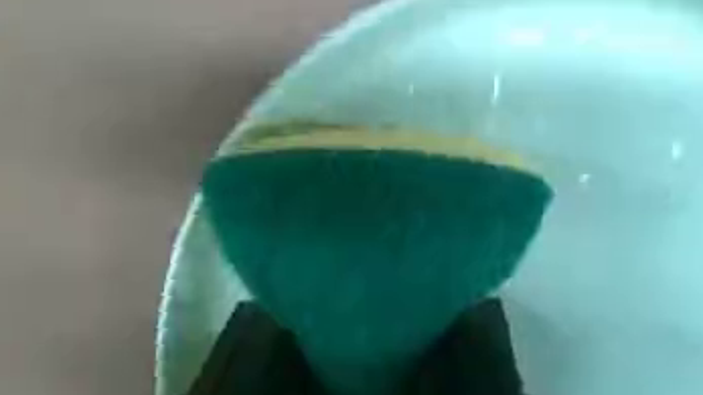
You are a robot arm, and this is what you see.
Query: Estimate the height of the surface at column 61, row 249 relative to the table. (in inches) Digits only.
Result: 0.0
